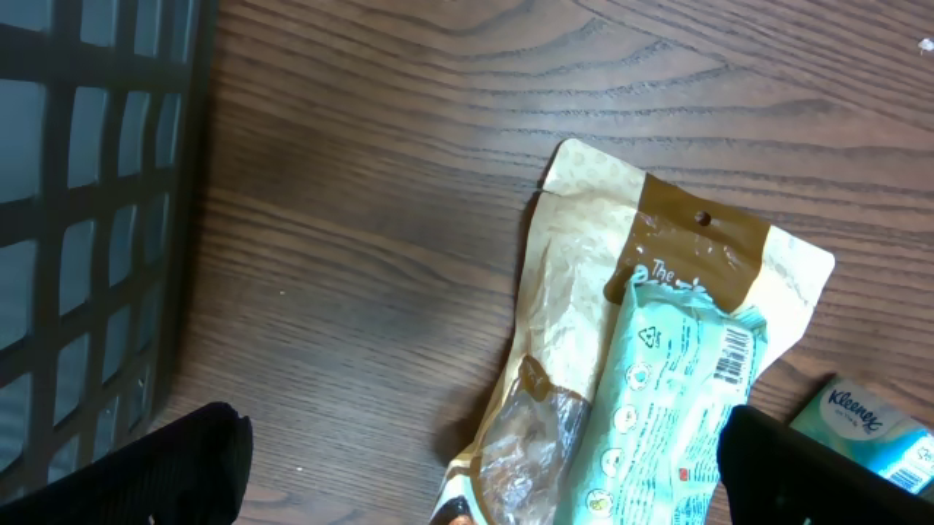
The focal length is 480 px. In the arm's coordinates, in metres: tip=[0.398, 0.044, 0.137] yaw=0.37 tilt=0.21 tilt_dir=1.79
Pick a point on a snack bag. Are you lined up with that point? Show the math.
Snack bag: pixel (623, 228)
Going straight down, the gripper lands at: (458, 259)
Offset right in the image ≈ 0.075 m
Offset up in the image ≈ 0.019 m
Image right, in the arm's axes = (cos(yaw), sin(yaw)) = (cos(0.37), sin(0.37)) = (0.932, 0.362)
Image up, in the arm's axes = (-sin(yaw), cos(yaw)) = (-0.362, 0.932)
Move = offset right * image right + offset up * image up = 0.075 * (0.932, 0.362) + 0.019 * (-0.362, 0.932) = (0.063, 0.045) m
Goal = tip + move = (0.398, 0.044) + (0.063, 0.045) = (0.461, 0.089) m
Distance to move = sqrt(0.063^2 + 0.045^2) = 0.077 m
Lined up (within 0.02 m)? 0.077 >= 0.02, so no
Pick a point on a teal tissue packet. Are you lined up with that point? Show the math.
Teal tissue packet: pixel (686, 355)
Going straight down, the gripper lands at: (458, 259)
Offset right in the image ≈ 0.099 m
Offset up in the image ≈ -0.033 m
Image right, in the arm's axes = (cos(yaw), sin(yaw)) = (cos(0.37), sin(0.37)) = (0.932, 0.362)
Image up, in the arm's axes = (-sin(yaw), cos(yaw)) = (-0.362, 0.932)
Move = offset right * image right + offset up * image up = 0.099 * (0.932, 0.362) + (-0.033) * (-0.362, 0.932) = (0.104, 0.005) m
Goal = tip + move = (0.398, 0.044) + (0.104, 0.005) = (0.502, 0.049) m
Distance to move = sqrt(0.104^2 + 0.005^2) = 0.104 m
Lined up (within 0.02 m)? 0.104 >= 0.02, so no
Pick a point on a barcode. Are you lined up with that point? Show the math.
Barcode: pixel (734, 356)
Going straight down, the gripper lands at: (458, 259)
Offset right in the image ≈ 0.124 m
Offset up in the image ≈ -0.036 m
Image right, in the arm's axes = (cos(yaw), sin(yaw)) = (cos(0.37), sin(0.37)) = (0.932, 0.362)
Image up, in the arm's axes = (-sin(yaw), cos(yaw)) = (-0.362, 0.932)
Move = offset right * image right + offset up * image up = 0.124 * (0.932, 0.362) + (-0.036) * (-0.362, 0.932) = (0.129, 0.011) m
Goal = tip + move = (0.398, 0.044) + (0.129, 0.011) = (0.527, 0.055) m
Distance to move = sqrt(0.129^2 + 0.011^2) = 0.129 m
Lined up (within 0.02 m)? 0.129 >= 0.02, so no
